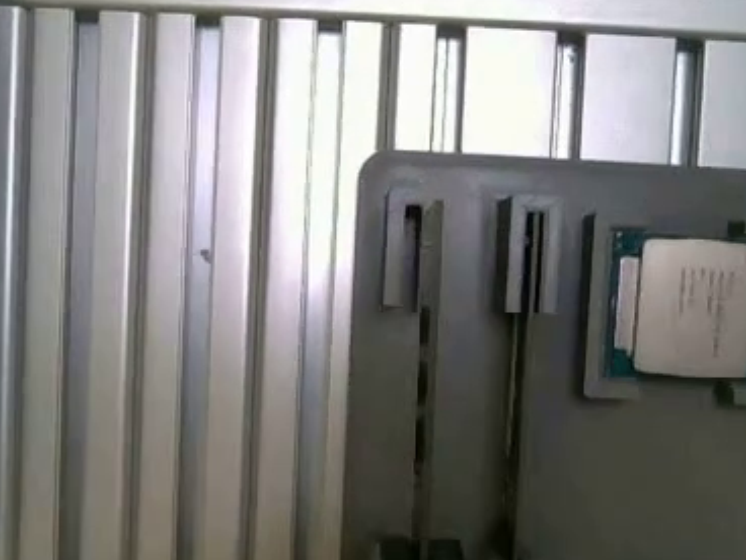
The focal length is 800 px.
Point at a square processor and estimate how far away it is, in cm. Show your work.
Pixel: (694, 301)
Edges: (690, 377), (697, 239)
Size in the image = √((697 - 690)² + (377 - 239)²) = 138 px
Real size ≈ 4.2 cm
Distance = focal length · real size / size in the image = 800 · 4.2 / 138 = 24.3 cm
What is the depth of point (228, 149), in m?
0.266
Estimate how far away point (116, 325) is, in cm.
26.8
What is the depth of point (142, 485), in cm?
27.0
